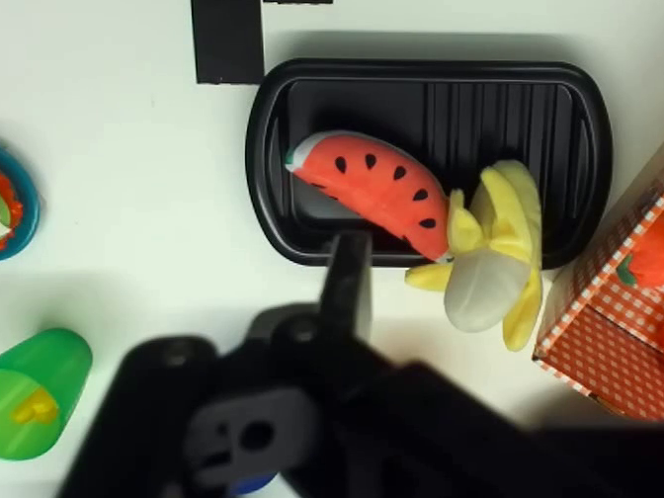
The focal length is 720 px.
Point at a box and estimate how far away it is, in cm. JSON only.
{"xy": [598, 352], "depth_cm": 52.0}
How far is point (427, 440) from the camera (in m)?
0.09
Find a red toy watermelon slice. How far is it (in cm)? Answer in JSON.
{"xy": [365, 174], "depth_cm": 49.3}
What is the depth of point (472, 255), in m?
0.48
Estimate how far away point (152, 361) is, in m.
0.10
